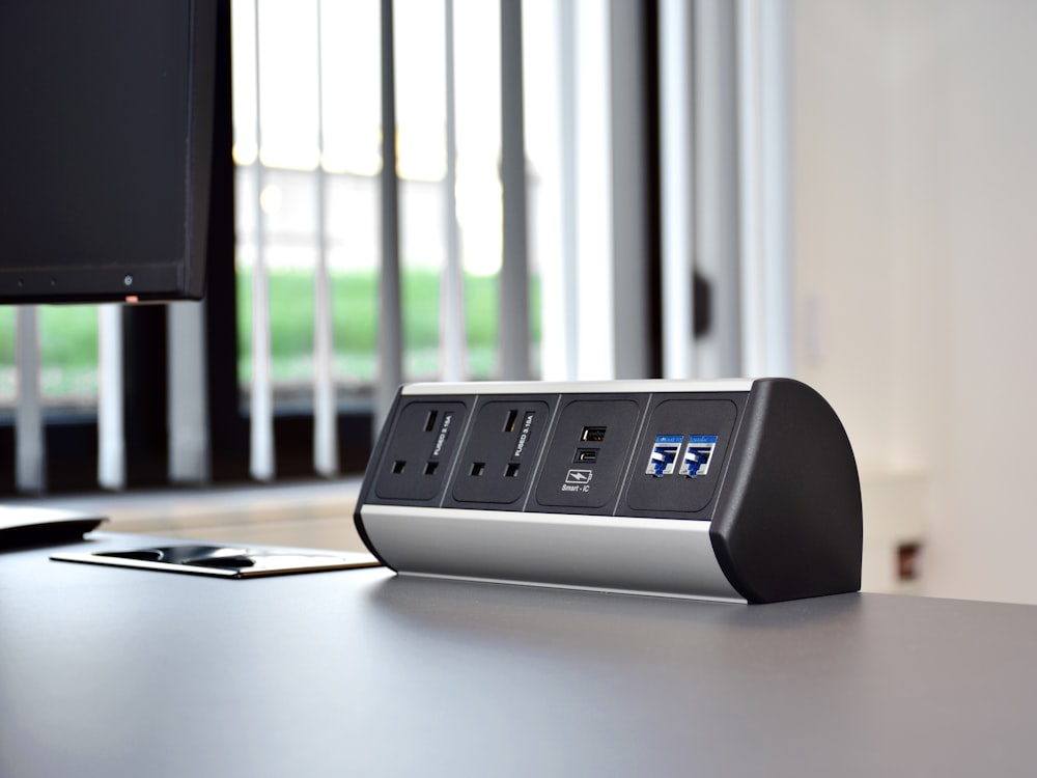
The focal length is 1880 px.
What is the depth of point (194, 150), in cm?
116.3
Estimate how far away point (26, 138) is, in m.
1.258
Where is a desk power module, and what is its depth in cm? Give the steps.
Location: (620, 487)
Edges: (367, 478), (857, 499)
Span in the image = √((857 − 367)² + (499 − 478)²) = 490 px
Actual span ≈ 25.0 cm
Depth = focal length × actual span / span in the image = 1880 × 25.0 / 490 = 95.9 cm
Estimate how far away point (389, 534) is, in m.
1.041
